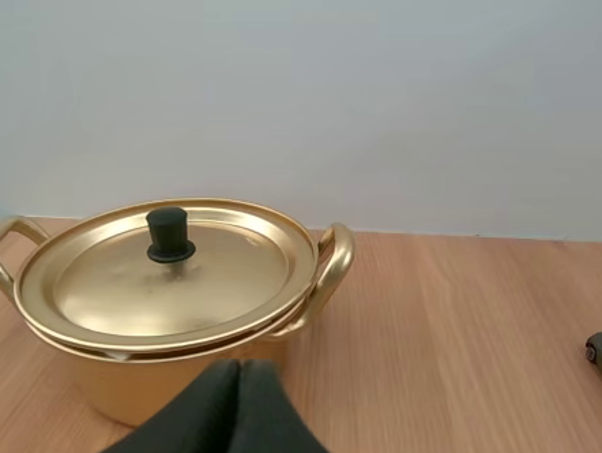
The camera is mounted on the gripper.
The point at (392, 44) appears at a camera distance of 17 inches.
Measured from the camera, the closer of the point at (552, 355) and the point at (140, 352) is the point at (140, 352).
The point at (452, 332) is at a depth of 14 inches.
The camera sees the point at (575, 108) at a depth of 17 inches.
